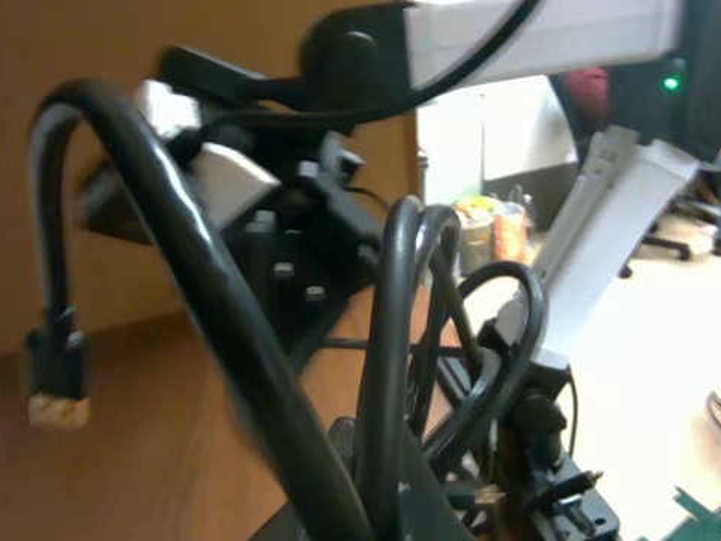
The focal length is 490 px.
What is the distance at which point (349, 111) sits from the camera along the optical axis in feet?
0.895

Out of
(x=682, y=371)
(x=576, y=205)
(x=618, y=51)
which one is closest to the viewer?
(x=618, y=51)

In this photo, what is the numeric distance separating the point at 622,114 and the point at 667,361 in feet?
6.036

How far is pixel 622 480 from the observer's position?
1.427m

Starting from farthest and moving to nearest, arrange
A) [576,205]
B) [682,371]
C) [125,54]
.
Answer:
[682,371], [125,54], [576,205]

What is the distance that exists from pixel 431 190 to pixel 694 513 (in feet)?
5.978

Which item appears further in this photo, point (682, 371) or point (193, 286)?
point (682, 371)

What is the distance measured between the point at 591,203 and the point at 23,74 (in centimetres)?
77.6

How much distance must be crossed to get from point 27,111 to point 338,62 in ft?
2.236

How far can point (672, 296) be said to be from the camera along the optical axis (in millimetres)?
2182

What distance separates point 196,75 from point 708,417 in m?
1.889

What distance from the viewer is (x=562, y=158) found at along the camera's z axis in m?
2.691

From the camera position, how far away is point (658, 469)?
4.706 ft

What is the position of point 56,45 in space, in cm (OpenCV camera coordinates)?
(-42.7, -31.6, 69.8)

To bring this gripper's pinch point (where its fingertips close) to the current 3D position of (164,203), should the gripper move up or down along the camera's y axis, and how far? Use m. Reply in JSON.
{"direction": "up", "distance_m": 0.042}

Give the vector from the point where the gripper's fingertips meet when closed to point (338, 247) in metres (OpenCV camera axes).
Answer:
(-0.013, -0.046, 0.150)

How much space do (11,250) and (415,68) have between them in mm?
825

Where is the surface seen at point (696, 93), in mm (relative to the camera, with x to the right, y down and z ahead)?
(218, -115, 306)

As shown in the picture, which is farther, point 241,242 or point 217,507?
point 217,507

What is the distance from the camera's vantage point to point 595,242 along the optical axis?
1.207 ft

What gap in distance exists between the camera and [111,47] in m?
0.709

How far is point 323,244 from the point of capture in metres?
0.247

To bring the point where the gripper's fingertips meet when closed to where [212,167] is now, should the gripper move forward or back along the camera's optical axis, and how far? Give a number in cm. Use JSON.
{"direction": "forward", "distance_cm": 12.3}

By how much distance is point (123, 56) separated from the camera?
2.357ft

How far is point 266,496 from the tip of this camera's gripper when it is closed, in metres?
0.495

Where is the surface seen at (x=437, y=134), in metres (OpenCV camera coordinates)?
(0.399, -0.697, 2.493)
